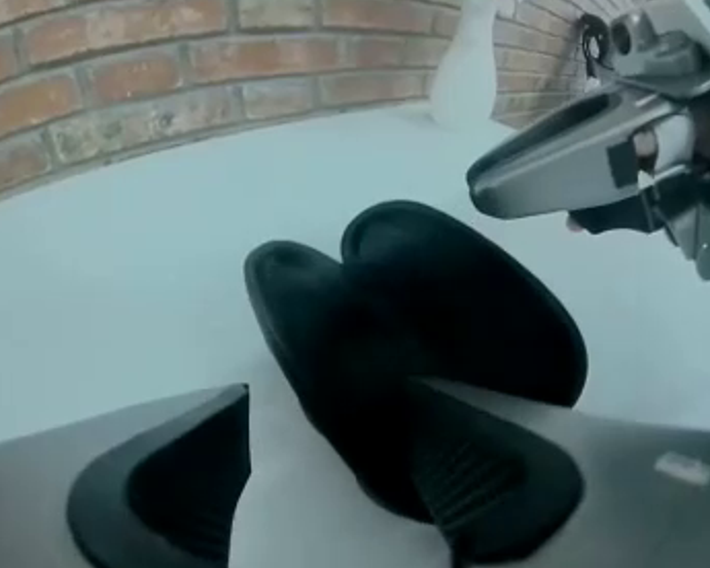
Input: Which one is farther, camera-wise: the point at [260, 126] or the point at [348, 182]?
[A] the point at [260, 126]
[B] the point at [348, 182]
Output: A
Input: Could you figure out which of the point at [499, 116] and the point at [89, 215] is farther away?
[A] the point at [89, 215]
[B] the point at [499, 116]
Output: B
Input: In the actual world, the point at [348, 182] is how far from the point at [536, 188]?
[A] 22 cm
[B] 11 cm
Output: A
